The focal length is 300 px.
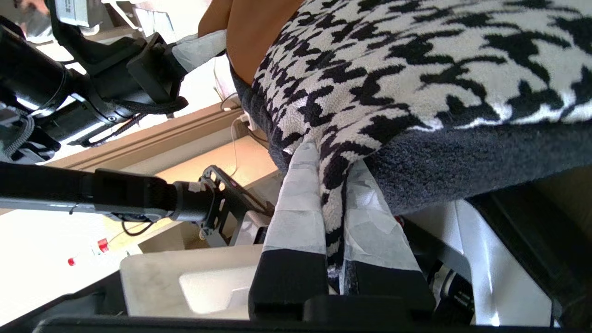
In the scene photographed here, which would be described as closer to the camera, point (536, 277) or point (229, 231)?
point (536, 277)

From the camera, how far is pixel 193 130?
1665 millimetres

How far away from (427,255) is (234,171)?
134.0 cm

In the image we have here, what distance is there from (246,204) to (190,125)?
3.779 ft

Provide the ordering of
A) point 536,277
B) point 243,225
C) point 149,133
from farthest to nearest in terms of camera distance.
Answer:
1. point 149,133
2. point 243,225
3. point 536,277

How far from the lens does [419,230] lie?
501mm

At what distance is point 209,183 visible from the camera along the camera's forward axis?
761mm

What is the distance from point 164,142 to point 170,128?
0.287 ft

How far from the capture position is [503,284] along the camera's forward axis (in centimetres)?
40.1

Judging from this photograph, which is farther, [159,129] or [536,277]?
[159,129]

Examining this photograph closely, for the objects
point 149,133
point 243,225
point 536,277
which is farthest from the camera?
point 149,133

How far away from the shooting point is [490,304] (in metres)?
0.427

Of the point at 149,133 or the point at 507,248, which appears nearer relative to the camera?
the point at 507,248

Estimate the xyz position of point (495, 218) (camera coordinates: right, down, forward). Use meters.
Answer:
(0.267, 0.070, 0.392)

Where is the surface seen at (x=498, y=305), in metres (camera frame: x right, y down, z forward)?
(0.291, 0.200, 0.418)

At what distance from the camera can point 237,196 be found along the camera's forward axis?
27.73 inches

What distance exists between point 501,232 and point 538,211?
0.385 feet

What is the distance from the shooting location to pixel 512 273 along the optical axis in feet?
1.273

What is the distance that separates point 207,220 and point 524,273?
0.617m

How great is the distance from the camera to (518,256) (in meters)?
0.378

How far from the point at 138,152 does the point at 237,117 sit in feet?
1.881

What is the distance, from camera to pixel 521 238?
0.389 metres

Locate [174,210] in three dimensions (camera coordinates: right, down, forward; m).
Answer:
(-0.278, 0.101, 0.684)
